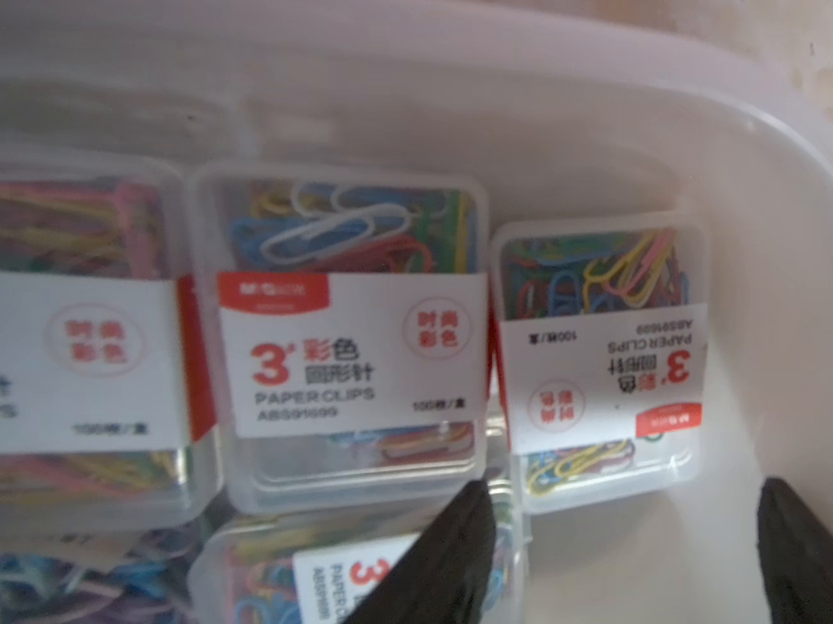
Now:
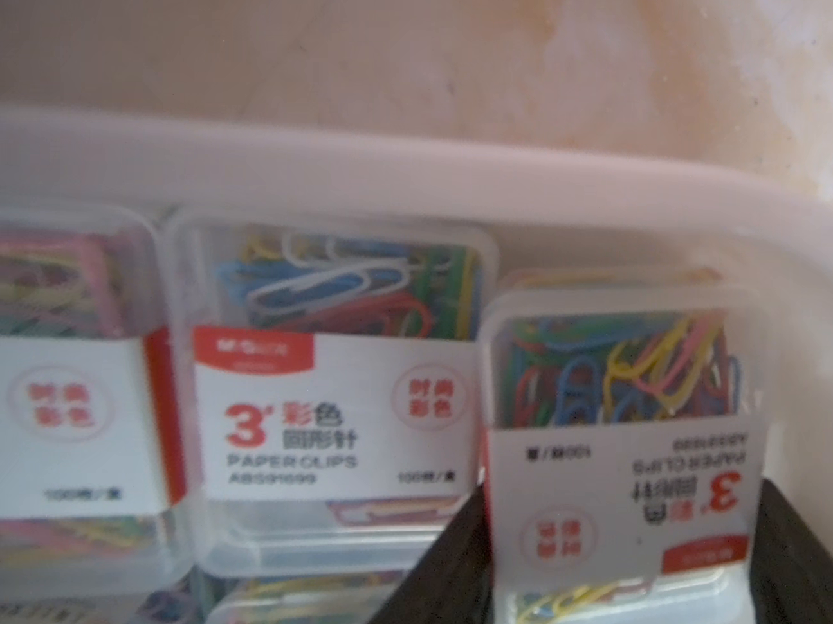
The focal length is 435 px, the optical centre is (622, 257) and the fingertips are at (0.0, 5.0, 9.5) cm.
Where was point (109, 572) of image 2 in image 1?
[126, 511]
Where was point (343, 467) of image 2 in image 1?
[362, 399]
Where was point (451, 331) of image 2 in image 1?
[451, 268]
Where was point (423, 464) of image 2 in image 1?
[435, 393]
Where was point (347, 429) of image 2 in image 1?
[363, 362]
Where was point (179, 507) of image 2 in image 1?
[201, 444]
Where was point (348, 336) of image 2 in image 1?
[360, 274]
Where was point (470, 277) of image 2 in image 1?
[464, 221]
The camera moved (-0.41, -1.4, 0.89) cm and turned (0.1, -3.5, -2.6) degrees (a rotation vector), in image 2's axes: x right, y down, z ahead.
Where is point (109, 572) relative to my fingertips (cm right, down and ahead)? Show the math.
Same point in image 1: (126, 511)
Lens distortion: small
With the camera's turn undone = (126, 511) rotated by (-0.1, 3.5, 2.6) degrees = (173, 475)
Shift in y = 475 - 572 = -97 px
Pixels from centre = 475 - 257 = 218 px
Depth = (focal length * move down - pixels from centre * move ahead) / shift = (435 * (-1.4) - 218 * 0.89) / (-97) = (-609 - 194.02) / (-97) = -803.02 / (-97) = 8.3 cm
Right of the camera: about -9.8 cm
Down from the camera: about 5.6 cm
Offset = (right, down, depth) - fingertips = (-9.8, 5.6, 8.3) - (0.0, 5.0, 9.5) = (-9.8, 0.6, -1.2) cm
Between the fingers? no
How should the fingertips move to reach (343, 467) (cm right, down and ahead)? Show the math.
Same point in image 1: (362, 399)
Lens distortion: small
With the camera's turn undone = (362, 399) rotated by (-0.1, 3.5, 2.6) degrees = (391, 384)
Shift in y = 384 - 467 = -83 px
Pixels from centre = 384 - 257 = 127 px
Depth = (focal length * move down - pixels from centre * move ahead) / shift = (435 * (-1.4) - 127 * 0.89) / (-83) = (-609 - 113.03) / (-83) = -722.03 / (-83) = 8.7 cm
Right of the camera: about -5.6 cm
Down from the camera: about 3.9 cm
Offset = (right, down, depth) - fingertips = (-5.6, 3.9, 8.7) - (0.0, 5.0, 9.5) = (-5.6, -1.1, -0.8) cm
Between the fingers? no
